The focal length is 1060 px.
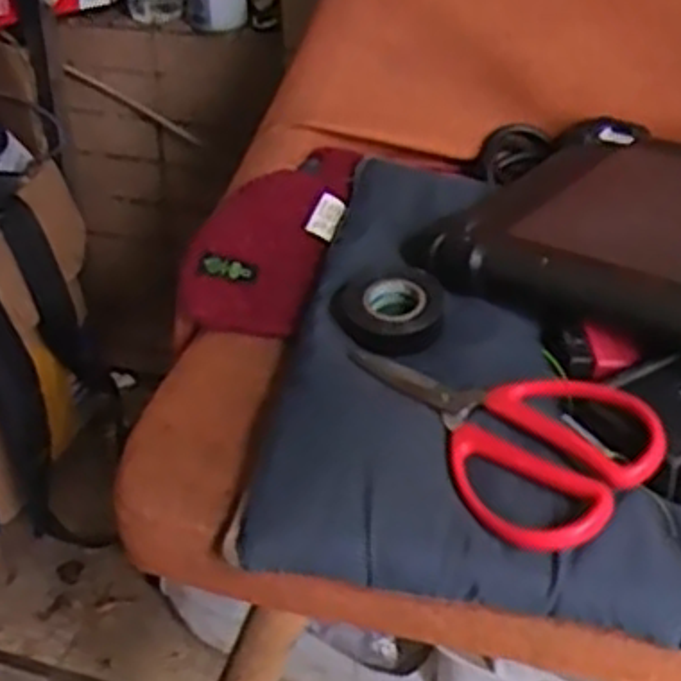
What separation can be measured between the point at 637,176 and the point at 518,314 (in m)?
0.145

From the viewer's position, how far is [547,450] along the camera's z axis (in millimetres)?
560

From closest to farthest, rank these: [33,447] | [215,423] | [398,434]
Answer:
[398,434]
[215,423]
[33,447]

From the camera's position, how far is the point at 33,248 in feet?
3.539

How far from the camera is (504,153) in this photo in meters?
0.805

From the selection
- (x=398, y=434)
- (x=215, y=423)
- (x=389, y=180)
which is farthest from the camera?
(x=389, y=180)

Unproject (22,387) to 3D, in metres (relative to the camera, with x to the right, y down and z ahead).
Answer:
(-0.317, 0.047, 1.050)

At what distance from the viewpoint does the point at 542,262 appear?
641 mm

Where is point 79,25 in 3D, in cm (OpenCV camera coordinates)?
(-27.9, -33.6, 111.2)

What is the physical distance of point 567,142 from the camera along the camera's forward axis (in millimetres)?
775

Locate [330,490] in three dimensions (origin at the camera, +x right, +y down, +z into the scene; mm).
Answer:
(-5, 76, 545)

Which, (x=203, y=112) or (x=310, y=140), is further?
(x=203, y=112)

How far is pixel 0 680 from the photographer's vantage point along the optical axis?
100.8cm

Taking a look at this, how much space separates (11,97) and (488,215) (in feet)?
2.096

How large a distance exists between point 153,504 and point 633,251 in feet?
1.069

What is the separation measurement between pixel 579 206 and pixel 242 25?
501 mm

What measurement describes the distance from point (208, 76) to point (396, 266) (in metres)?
0.520

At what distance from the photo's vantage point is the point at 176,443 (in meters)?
0.619

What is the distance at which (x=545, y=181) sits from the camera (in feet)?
2.395

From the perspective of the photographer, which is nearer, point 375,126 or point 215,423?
point 215,423

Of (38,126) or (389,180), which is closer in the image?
(389,180)

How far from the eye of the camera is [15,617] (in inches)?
42.08

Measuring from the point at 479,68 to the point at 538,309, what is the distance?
24.4cm
